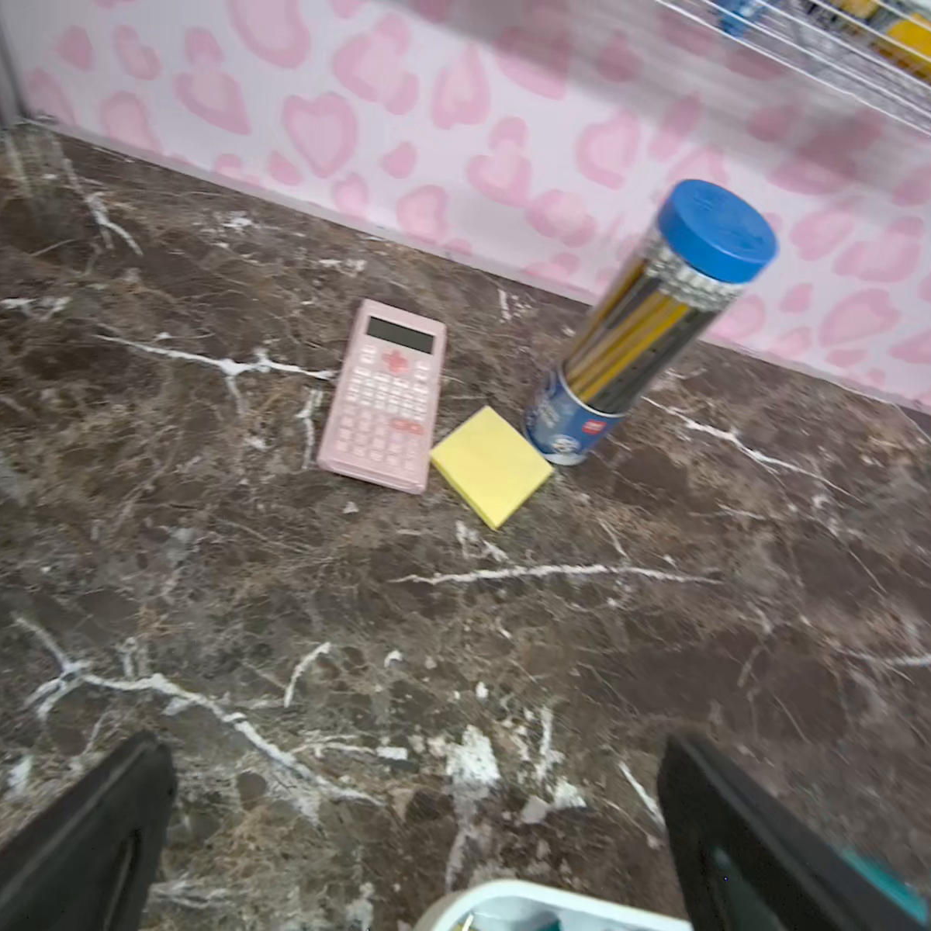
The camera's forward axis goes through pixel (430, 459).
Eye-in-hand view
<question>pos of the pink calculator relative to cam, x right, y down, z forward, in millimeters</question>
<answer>(-25, -37, 405)</answer>
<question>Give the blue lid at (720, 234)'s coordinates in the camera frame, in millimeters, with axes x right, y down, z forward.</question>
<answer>(166, -117, 284)</answer>
